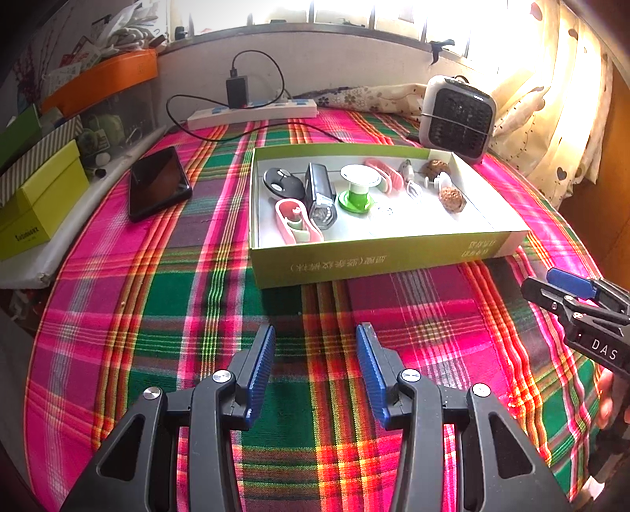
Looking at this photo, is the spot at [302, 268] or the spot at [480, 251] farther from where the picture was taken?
spot at [480, 251]

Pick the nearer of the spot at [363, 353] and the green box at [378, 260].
spot at [363, 353]

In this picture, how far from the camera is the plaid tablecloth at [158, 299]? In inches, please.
5.6

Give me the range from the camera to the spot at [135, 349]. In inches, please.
4.7

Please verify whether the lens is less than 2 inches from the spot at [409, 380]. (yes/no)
no

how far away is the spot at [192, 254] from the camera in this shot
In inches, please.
6.7

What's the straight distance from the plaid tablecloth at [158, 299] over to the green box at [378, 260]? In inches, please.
6.0

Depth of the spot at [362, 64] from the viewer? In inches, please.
16.1

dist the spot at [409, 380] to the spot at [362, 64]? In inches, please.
24.2

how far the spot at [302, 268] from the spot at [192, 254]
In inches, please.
3.7

